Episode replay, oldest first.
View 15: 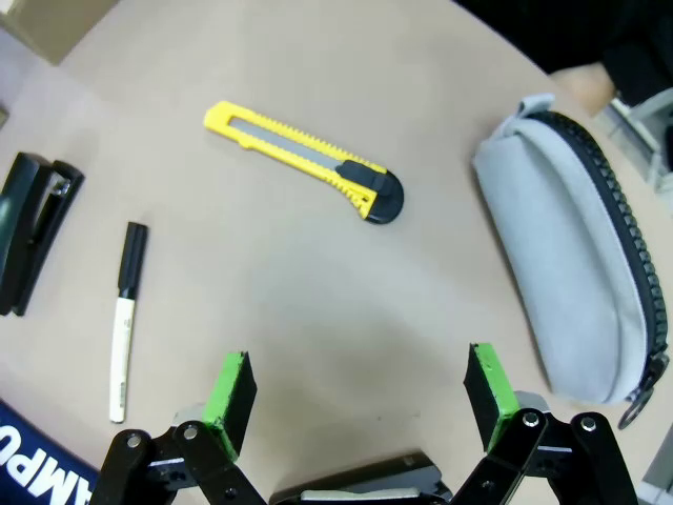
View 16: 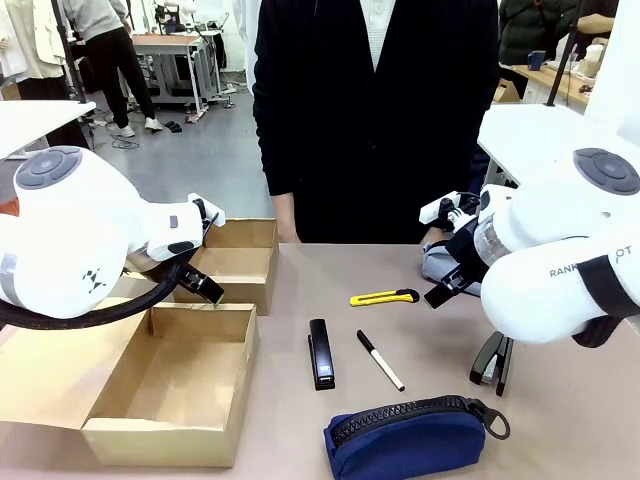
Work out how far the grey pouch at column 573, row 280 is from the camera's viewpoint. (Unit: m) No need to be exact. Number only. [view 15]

0.21

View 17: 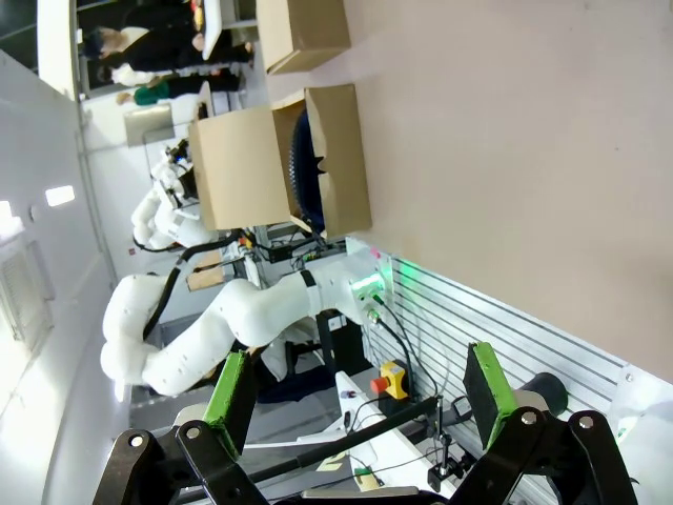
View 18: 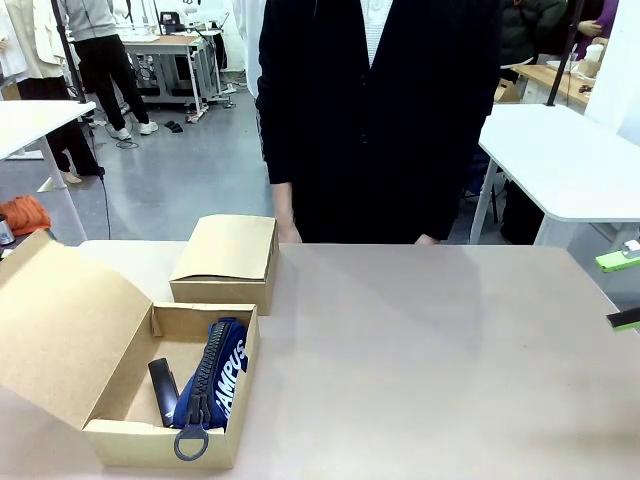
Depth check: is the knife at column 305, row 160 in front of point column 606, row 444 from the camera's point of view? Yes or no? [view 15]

no

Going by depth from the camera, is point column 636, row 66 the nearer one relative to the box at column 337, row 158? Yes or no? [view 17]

yes

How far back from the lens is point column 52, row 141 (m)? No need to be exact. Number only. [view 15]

0.23

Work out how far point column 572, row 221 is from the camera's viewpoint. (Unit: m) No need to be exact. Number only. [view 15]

0.20

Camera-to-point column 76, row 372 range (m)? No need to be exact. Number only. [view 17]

2.94

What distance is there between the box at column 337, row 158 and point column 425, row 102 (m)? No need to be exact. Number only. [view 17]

0.19

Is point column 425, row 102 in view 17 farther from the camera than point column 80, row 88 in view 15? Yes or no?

yes

